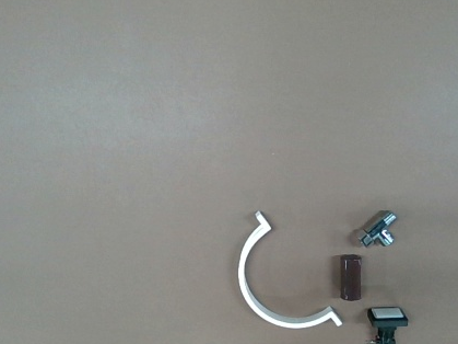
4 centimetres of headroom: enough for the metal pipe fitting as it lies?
Yes
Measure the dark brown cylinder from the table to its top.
I'd say 2.4 centimetres.
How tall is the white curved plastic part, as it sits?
It stands 2.2 centimetres high.
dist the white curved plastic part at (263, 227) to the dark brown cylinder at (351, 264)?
About 13.2 centimetres.
